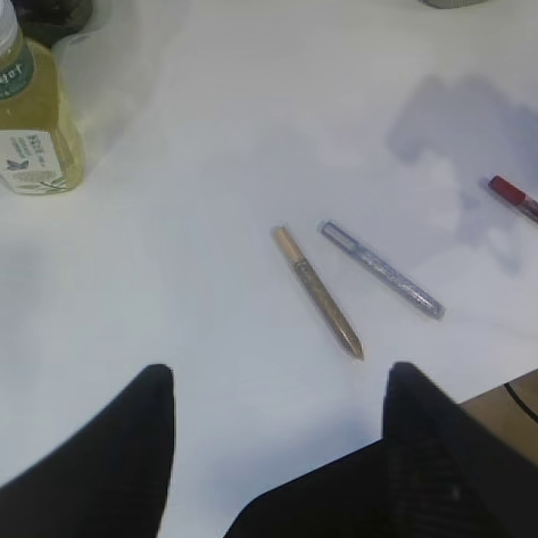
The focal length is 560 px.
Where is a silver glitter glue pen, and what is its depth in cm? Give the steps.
Pixel: (344, 241)
Edges: (322, 225), (443, 315)
Size in the image = √((443 - 322)² + (315 - 225)²) = 151 px
Real size ≈ 13.1 cm
Distance from the camera = focal length · real size / size in the image = 560 · 13.1 / 151 = 48.6 cm
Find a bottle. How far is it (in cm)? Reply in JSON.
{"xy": [5, 97], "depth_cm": 30.3}
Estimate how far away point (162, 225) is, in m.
0.458
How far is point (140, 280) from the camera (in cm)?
44.5
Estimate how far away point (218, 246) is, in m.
0.464
